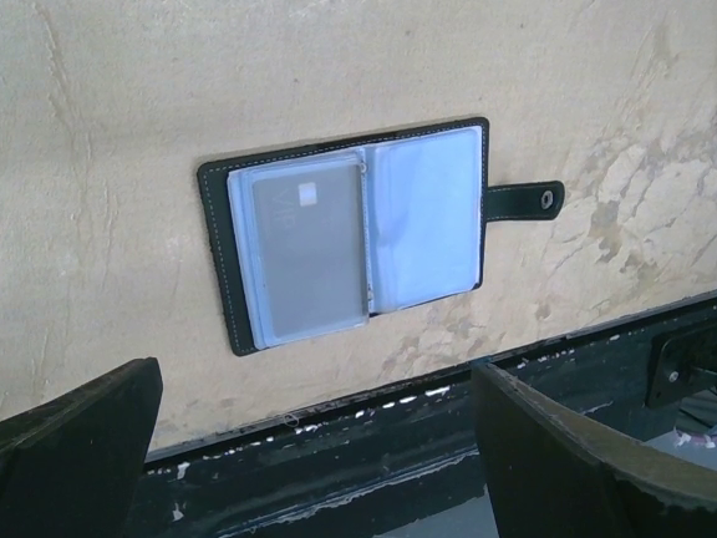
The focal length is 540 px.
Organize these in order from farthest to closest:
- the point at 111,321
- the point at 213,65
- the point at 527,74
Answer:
1. the point at 527,74
2. the point at 111,321
3. the point at 213,65

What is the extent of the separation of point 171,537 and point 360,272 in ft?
0.637

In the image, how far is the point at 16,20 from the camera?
0.646 ft

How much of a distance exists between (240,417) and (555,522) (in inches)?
9.47

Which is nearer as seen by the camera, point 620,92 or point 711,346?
point 620,92

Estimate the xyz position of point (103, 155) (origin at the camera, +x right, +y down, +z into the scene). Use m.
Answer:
(-0.109, -0.049, 0.226)

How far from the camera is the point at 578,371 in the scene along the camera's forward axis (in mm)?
411

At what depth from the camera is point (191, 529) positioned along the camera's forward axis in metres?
0.313

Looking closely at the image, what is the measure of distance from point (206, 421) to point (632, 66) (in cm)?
32.8

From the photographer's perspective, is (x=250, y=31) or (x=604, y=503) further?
(x=250, y=31)

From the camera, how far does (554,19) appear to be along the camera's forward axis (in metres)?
0.295

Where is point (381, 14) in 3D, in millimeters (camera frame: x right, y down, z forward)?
(11, -120, 254)

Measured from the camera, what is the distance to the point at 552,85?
310 mm

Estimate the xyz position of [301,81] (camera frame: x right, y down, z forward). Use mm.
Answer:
(-27, -87, 250)

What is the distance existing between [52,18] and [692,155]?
395 mm

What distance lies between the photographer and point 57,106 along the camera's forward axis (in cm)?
21.2

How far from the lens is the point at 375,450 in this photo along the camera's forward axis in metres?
0.354

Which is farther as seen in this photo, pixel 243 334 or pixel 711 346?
pixel 711 346

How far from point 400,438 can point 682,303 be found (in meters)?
0.276

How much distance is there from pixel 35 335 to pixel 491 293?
0.260 metres

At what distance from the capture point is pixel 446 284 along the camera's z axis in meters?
0.319

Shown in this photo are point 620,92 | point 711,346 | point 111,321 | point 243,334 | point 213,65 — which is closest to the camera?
point 213,65

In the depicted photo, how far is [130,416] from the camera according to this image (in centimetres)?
12.2
